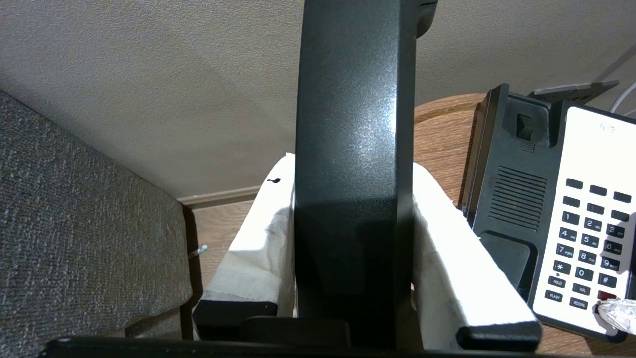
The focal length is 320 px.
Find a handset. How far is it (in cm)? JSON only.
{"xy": [353, 164], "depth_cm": 8.9}
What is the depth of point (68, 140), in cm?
42.4
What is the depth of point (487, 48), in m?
0.439
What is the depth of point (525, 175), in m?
0.295
